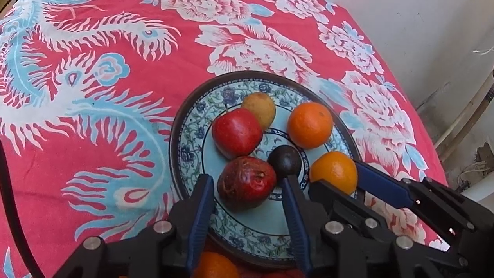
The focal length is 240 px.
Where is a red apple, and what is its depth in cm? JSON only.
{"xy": [238, 132], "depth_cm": 13.7}
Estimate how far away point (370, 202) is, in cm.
17.9
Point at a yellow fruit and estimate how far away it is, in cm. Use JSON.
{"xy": [259, 109], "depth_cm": 16.1}
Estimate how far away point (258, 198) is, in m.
0.121
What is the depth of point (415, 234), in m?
0.175
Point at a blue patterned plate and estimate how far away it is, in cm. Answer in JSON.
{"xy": [194, 150], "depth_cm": 14.7}
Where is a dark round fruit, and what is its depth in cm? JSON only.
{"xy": [284, 160], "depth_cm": 14.6}
